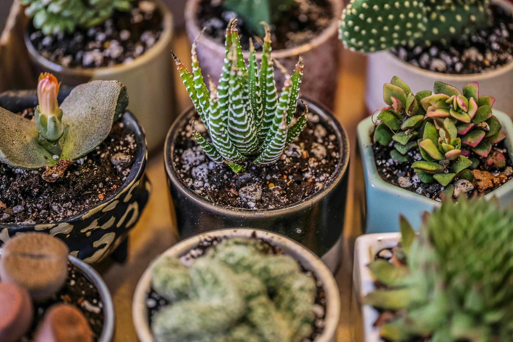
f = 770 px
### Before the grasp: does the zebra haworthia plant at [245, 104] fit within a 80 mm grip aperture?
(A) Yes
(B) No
A

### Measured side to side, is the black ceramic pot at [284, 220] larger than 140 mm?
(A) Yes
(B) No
B

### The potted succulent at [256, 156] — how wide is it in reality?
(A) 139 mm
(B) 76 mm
B

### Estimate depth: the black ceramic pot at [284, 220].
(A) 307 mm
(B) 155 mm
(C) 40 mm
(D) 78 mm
A

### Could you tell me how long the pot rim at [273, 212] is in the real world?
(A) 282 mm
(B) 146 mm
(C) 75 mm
C

